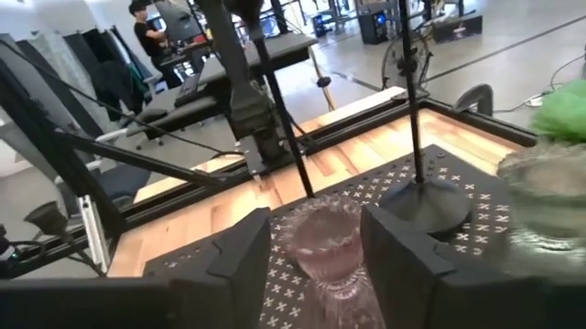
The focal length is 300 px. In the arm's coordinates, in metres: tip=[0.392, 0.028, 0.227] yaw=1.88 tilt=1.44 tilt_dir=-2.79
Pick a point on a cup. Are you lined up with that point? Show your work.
Cup: pixel (322, 246)
Where the gripper would land if lowered vertically: (339, 276)
Gap right in the picture ≈ -0.003 m
Gap up in the picture ≈ 0.009 m
Picture right, in the arm's axes = (cos(yaw), sin(yaw)) = (cos(1.88), sin(1.88)) = (-0.304, 0.953)
Picture up, in the arm's axes = (-sin(yaw), cos(yaw)) = (-0.953, -0.304)
Move = gap right × picture right + gap up × picture up = -0.003 × (-0.304, 0.953) + 0.009 × (-0.953, -0.304) = (-0.008, -0.006) m
New position = tip + move = (0.392, 0.028) + (-0.008, -0.006) = (0.384, 0.022) m
Length of the move = √((-0.008)² + (-0.006)²) = 0.010 m
Lined up (within 0.02 m)? 0.010 < 0.02, so yes
